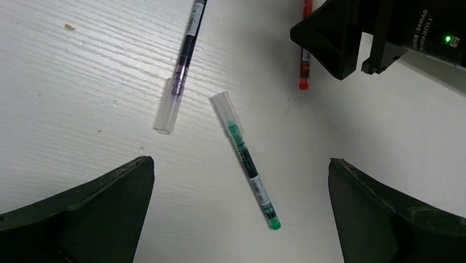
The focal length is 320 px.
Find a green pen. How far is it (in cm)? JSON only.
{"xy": [221, 103], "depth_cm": 28.5}
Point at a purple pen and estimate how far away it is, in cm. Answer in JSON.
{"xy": [174, 85], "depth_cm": 26.3}
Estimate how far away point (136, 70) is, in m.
0.254
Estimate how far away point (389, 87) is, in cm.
38.6
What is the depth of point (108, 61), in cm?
24.4
